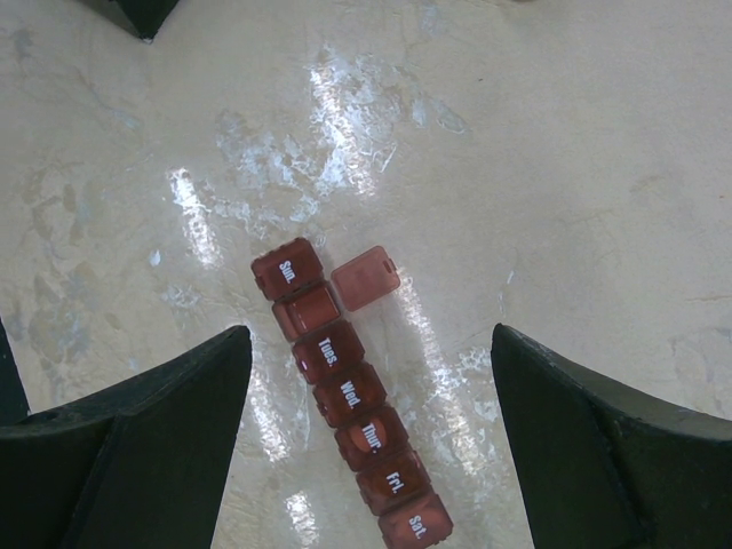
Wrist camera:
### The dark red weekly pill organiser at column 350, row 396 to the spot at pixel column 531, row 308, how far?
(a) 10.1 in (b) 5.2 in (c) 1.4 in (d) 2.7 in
(b)

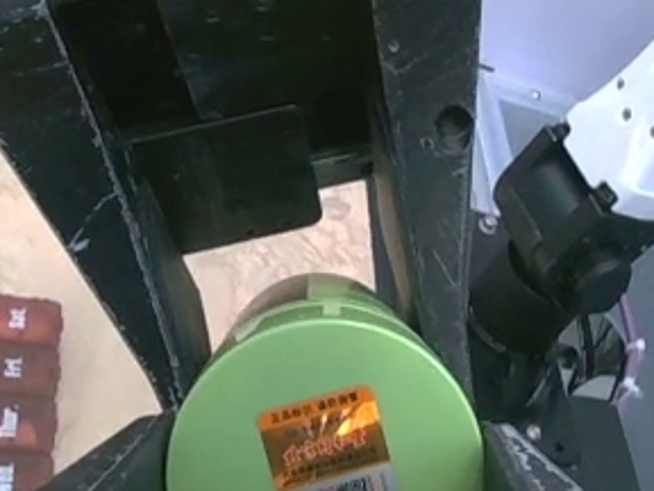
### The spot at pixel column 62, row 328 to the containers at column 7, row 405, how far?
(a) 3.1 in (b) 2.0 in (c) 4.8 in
(b)

